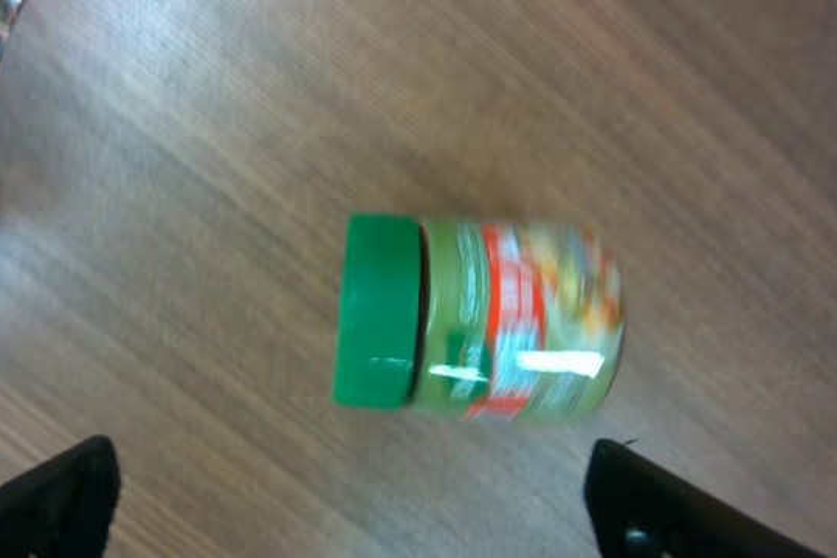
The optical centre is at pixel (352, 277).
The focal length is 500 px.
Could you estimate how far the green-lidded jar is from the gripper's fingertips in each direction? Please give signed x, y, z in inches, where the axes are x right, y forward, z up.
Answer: [1.4, 1.7, 0.9]
